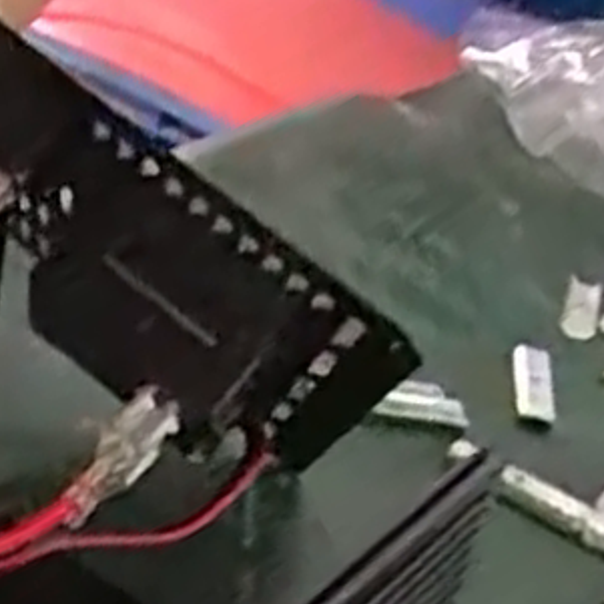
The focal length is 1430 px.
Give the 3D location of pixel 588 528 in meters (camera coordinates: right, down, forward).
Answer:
(0.055, 0.044, 0.287)

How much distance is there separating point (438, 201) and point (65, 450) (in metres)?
0.228

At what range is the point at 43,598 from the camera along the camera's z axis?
0.996ft

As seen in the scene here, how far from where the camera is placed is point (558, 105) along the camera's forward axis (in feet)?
1.403

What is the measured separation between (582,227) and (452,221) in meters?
0.068

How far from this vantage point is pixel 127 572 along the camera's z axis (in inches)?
11.72

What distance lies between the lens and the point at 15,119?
0.211 metres

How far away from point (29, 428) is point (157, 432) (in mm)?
76

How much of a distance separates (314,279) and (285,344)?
0.019 meters

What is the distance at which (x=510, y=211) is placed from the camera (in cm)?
44.3

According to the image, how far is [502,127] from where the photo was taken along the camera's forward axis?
0.448 meters

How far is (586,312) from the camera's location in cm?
36.0

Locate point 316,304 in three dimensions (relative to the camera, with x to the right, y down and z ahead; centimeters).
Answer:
(0.2, 0.0, 20.5)

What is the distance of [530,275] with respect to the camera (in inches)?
17.16

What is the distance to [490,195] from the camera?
45.2 centimetres

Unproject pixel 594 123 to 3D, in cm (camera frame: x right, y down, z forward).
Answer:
(8.6, -5.3, 44.0)
